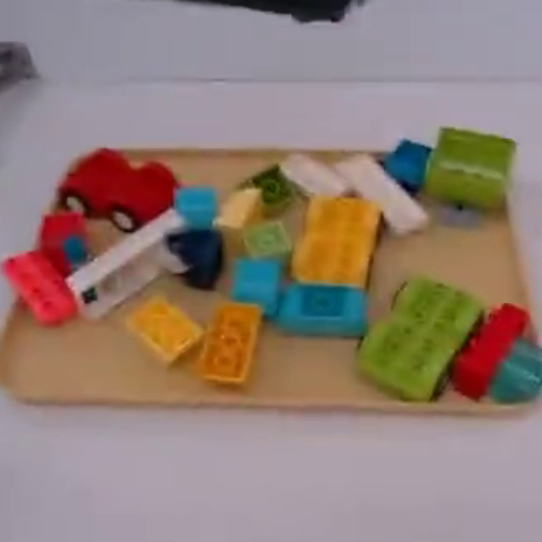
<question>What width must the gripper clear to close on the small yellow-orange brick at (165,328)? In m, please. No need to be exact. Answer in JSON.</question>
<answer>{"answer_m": 0.04}</answer>
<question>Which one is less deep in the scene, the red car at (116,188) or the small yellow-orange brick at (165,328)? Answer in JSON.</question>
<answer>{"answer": "small yellow-orange brick"}</answer>
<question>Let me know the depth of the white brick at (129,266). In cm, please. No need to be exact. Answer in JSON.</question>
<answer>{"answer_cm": 47}</answer>
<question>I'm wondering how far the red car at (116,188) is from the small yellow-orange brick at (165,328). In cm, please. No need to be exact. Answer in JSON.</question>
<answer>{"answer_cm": 15}</answer>
